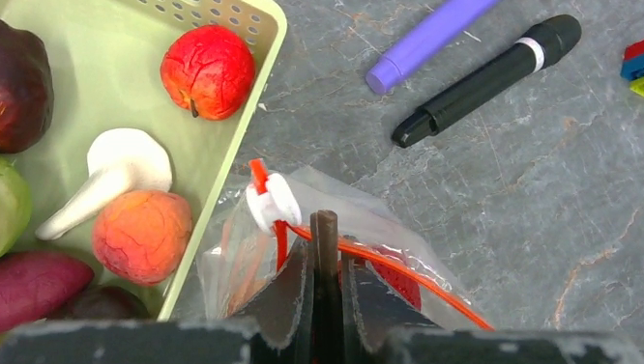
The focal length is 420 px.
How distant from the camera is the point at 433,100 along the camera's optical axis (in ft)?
1.25

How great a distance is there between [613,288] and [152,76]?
0.50 m

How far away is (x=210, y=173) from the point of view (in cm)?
34.6

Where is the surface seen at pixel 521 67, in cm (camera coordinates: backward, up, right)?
(-40.1, 11.2, 19.4)

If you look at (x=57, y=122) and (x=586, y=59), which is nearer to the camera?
(x=57, y=122)

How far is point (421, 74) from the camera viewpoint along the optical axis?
1.347 feet

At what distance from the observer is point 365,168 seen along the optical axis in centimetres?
38.3

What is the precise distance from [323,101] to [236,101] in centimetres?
9.4

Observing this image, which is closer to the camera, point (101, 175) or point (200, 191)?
point (101, 175)

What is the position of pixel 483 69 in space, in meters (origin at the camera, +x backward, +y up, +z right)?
(-0.395, 0.108, 0.154)

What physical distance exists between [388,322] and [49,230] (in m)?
0.30

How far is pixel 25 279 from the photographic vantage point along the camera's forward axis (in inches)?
10.52

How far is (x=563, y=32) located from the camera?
1.336 ft

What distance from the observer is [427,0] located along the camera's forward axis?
424mm

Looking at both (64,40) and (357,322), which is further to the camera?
(64,40)

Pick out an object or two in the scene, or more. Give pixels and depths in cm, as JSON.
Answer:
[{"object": "light-green slotted basket", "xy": [248, 10], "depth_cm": 29.5}]

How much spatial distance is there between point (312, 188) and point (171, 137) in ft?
0.40

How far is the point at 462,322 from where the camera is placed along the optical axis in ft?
1.26
